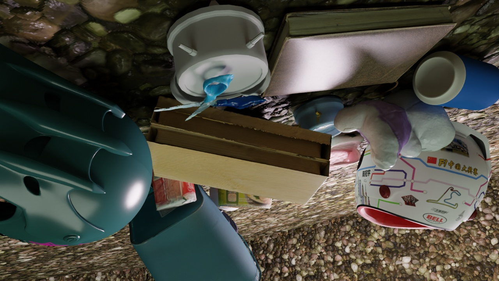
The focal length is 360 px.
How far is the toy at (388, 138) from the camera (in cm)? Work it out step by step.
Edge pixels: (334, 120), (454, 134)
Real span parallel to the image plane ≈ 19.8 cm
Span in pixels = √((454 - 334)² + (134 - 120)²) = 121 px
Distance = focal length · real span / span in pixels = 360 · 19.8 / 121 = 58.9 cm
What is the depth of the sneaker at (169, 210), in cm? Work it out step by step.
Edge pixels: (152, 185), (238, 232)
Real span parallel to the image plane ≈ 24.1 cm
Span in pixels = √((238 - 152)² + (232 - 185)²) = 98 px
Distance = focal length · real span / span in pixels = 360 · 24.1 / 98 = 88.5 cm
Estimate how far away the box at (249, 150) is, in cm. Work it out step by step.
Edge pixels: (147, 136), (329, 172)
Real span parallel to the image plane ≈ 27.5 cm
Span in pixels = √((329 - 147)² + (172 - 136)²) = 186 px
Distance = focal length · real span / span in pixels = 360 · 27.5 / 186 = 53.2 cm
